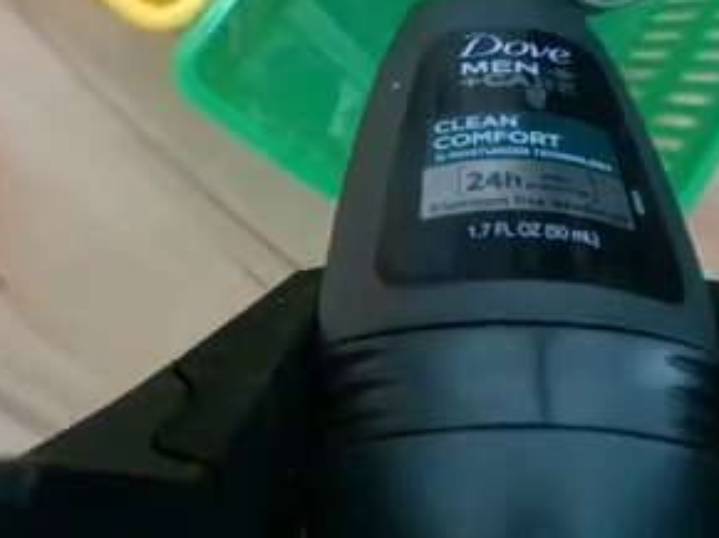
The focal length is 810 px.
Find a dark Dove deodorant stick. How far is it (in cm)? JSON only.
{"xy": [507, 246], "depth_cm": 8.2}
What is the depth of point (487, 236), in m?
0.083
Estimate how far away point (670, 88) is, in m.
0.217
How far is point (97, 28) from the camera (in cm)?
19.8
